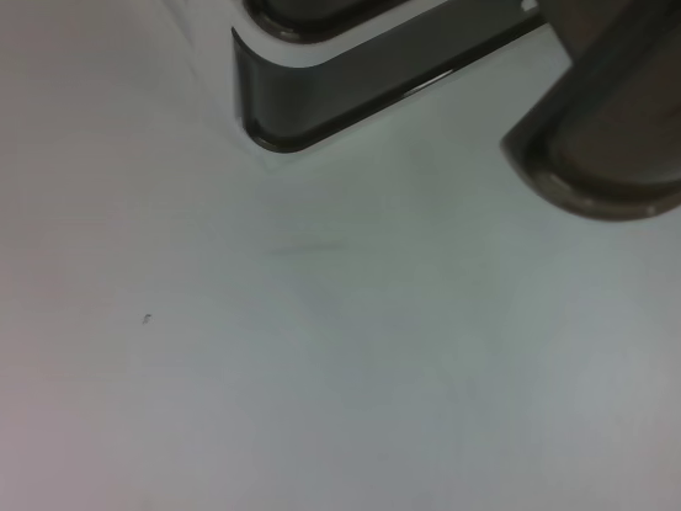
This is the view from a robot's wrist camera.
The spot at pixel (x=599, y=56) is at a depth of 9.1 centimeters.
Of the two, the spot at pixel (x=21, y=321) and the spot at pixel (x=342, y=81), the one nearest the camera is the spot at pixel (x=342, y=81).
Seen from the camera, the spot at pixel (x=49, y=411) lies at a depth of 29.9 centimeters.
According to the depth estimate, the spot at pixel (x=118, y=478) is 29.8 centimeters from the camera.
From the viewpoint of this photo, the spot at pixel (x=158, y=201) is 30.2 centimeters away.
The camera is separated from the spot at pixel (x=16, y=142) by 30.2 centimeters.
